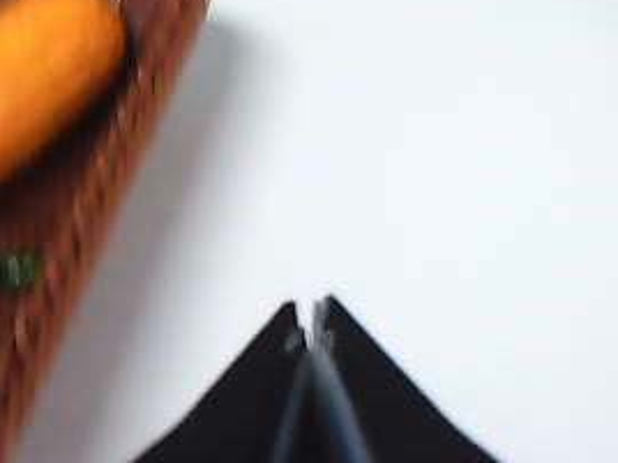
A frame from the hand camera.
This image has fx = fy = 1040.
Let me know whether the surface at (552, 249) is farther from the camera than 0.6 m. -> no
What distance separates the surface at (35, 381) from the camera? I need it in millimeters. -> 279
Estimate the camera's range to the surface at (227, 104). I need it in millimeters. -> 419
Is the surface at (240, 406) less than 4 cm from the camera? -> no
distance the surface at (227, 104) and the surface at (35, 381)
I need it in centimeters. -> 17.1
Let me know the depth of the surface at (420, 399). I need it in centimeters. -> 10.2
